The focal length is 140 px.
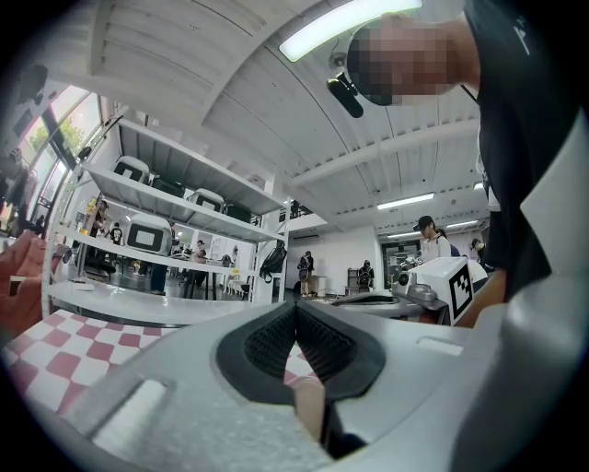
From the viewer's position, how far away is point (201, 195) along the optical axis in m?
1.13

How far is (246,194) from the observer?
1.57 meters

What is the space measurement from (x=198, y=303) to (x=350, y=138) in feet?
9.82

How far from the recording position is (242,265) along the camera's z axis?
4.62 m

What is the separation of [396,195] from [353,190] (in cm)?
124.2

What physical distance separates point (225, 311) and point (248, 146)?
2459 millimetres

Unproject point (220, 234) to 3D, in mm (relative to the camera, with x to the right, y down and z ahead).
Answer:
(-990, 0, 1708)

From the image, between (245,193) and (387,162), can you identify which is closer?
(245,193)

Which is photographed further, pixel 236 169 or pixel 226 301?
pixel 236 169

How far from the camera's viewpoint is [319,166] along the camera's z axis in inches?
98.86

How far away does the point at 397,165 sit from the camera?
2.20 m

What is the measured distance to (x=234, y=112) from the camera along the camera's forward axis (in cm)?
149.2

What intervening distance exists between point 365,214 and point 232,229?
389.4 cm

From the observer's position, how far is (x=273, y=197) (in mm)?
1680

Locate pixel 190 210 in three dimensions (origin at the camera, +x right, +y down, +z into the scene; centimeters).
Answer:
(-90.2, -20.6, 101.8)

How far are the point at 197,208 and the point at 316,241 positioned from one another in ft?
17.97

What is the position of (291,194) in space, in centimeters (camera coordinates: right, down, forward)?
(-9.5, -96.6, 322.7)

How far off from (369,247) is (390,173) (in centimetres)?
315.6

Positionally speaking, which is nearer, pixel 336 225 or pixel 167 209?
pixel 167 209

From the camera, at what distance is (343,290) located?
504.2cm

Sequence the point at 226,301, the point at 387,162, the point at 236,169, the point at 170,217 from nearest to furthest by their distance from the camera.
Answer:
the point at 170,217 < the point at 226,301 < the point at 387,162 < the point at 236,169

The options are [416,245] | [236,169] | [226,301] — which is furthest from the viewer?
[416,245]

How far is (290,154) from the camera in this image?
230.3cm
